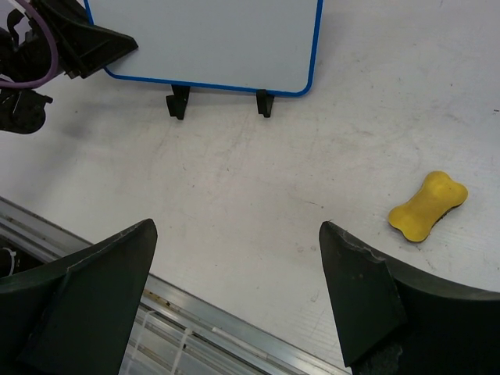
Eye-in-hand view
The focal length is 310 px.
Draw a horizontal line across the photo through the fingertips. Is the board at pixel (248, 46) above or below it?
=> Above.
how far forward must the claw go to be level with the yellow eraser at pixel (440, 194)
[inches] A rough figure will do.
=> 4
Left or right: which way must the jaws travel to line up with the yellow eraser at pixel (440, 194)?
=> right
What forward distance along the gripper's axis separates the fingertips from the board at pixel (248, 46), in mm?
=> 303
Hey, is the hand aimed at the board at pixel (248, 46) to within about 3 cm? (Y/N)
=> N.
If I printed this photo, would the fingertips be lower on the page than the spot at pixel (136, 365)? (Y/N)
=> N.
